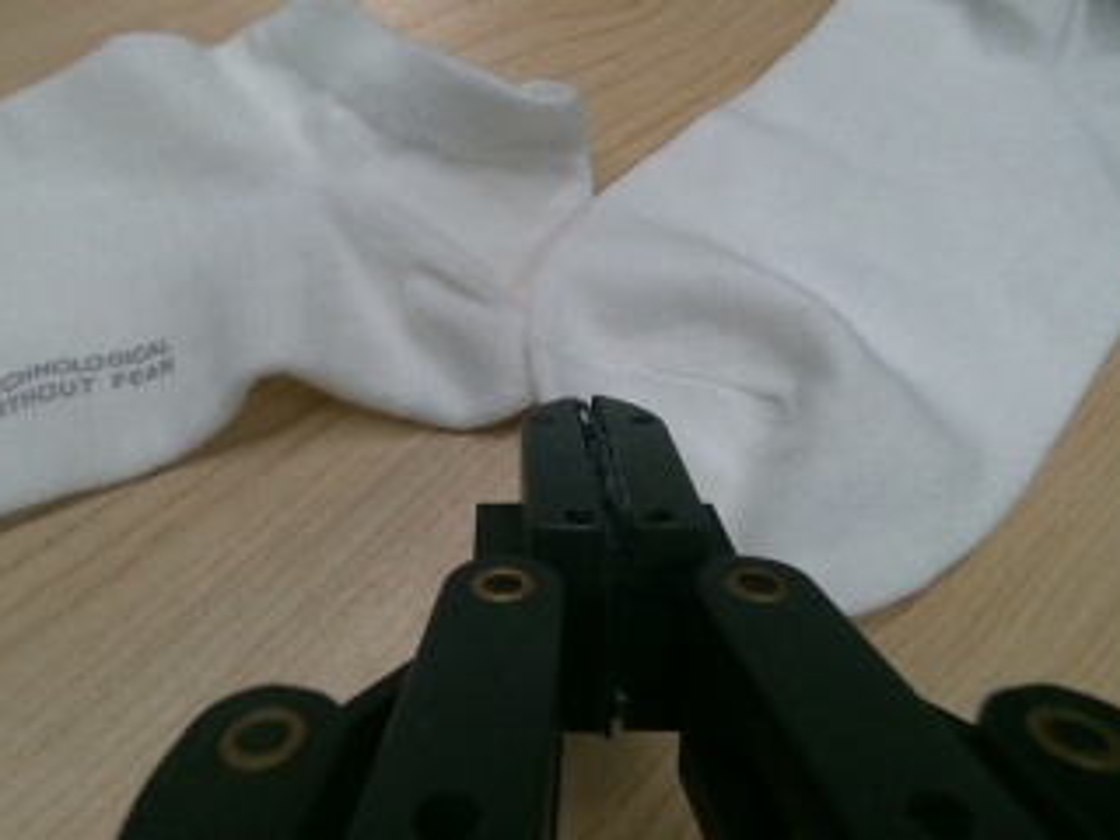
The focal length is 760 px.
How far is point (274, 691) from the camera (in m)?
0.06
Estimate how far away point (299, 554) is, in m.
0.11
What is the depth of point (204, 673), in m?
0.10
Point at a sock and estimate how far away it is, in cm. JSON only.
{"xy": [848, 281], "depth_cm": 11.5}
